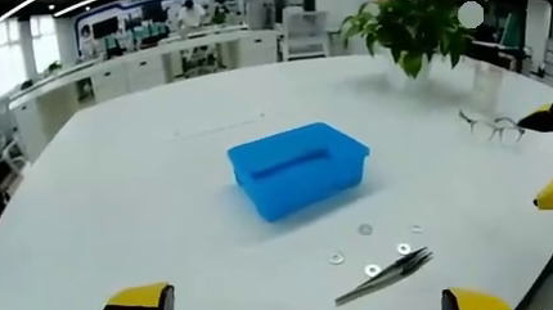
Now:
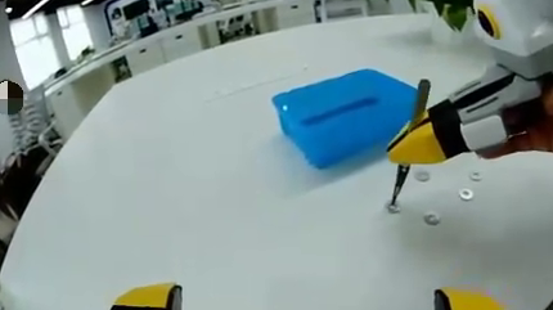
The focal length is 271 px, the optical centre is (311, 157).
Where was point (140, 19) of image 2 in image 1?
[108, 39]
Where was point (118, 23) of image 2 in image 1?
[87, 41]
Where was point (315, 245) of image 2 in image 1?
[266, 293]
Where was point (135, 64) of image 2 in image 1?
[99, 87]
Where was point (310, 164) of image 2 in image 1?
[261, 216]
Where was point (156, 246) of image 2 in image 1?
[121, 288]
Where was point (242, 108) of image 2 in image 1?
[200, 154]
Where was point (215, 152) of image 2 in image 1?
[173, 198]
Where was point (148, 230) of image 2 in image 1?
[113, 272]
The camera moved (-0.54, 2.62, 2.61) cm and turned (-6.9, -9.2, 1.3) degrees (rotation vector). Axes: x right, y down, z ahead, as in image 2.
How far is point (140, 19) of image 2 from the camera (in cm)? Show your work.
In image 1: (108, 39)
Lens distortion: too large to triangulate
Depth by eye ≈ 404.4 cm
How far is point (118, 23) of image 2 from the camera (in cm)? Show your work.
In image 1: (87, 41)
Lens distortion: too large to triangulate
Depth by eye ≈ 396.3 cm
